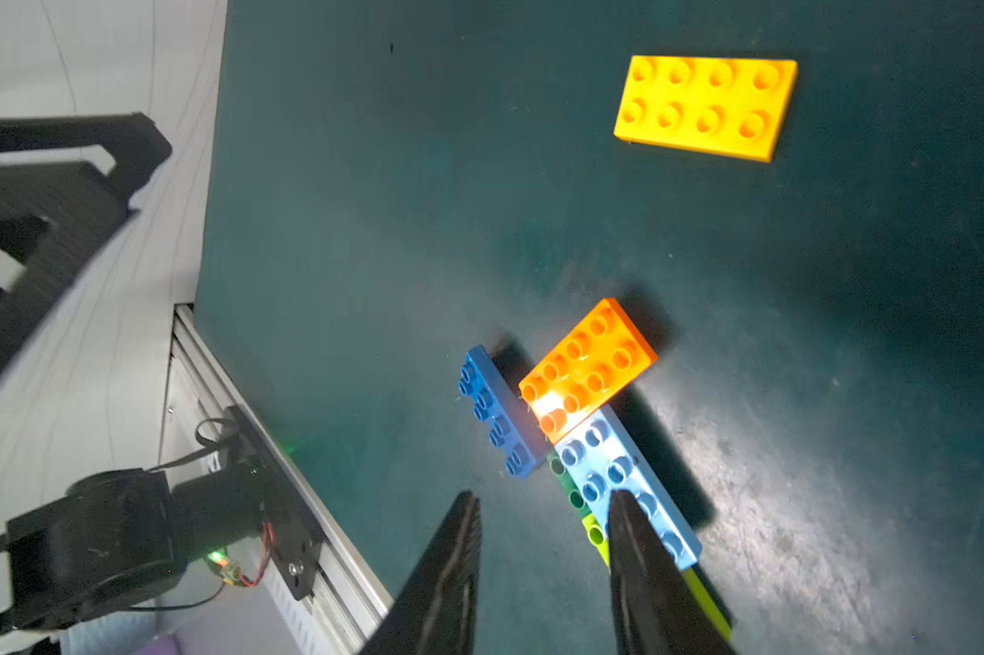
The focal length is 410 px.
Based on the wrist camera, what up or down move of the end effector aligns it with the yellow brick at x=695, y=103? Answer in a sentence. -> Nudge it 7.7 cm up.
Ignoring left-right and up-down, how far ahead of the fingers along the tool axis is the orange brick at x=602, y=356? Tell me briefly. -> Estimated 8.7 cm.
How much left-right adjustment before the fingers are lined up with the yellow brick at x=695, y=103? Answer in a sentence. -> That's 6.8 cm to the right.
Under 4.5 cm from my fingertips to the small square blue brick at x=517, y=436? Yes or no? -> No
Tell me the along-axis distance from the gripper's tips to the yellow brick at x=695, y=103. Tell me briefly. -> Around 11.8 cm to go.
left or right of the gripper, the orange brick at x=602, y=356? Answer in a sentence. -> Pretty sure it's right.
